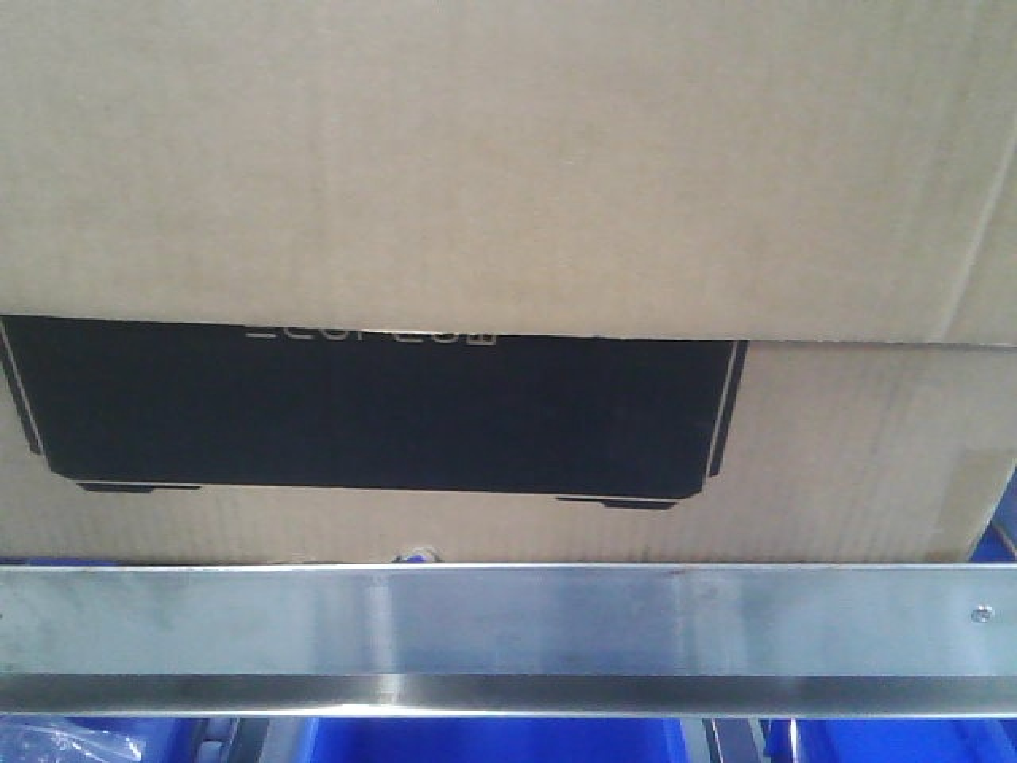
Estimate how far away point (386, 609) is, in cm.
32.3
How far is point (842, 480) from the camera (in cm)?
29.3
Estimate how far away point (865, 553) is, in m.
0.31
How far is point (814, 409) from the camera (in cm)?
27.7
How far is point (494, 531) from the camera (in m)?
0.31
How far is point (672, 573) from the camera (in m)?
0.31
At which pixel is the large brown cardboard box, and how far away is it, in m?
(741, 291), 0.240 m
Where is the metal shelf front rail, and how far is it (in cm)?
(313, 633), 33.0 cm
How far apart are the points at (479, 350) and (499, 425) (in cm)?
3.2
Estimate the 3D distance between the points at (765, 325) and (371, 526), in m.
0.16
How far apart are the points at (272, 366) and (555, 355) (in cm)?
9.7
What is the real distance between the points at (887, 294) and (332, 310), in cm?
17.2
